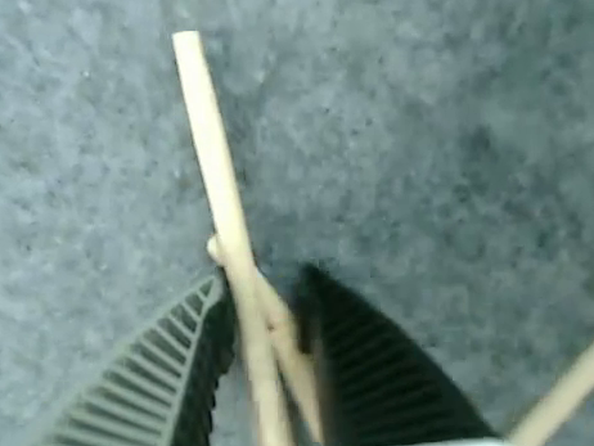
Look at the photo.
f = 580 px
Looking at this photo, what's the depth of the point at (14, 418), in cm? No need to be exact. 14
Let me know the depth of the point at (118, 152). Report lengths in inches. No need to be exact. 5
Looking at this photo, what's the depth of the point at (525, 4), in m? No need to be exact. 0.12
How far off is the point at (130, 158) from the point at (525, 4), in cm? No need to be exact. 9
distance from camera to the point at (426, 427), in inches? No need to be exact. 3
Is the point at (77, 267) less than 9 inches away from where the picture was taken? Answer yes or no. Yes.
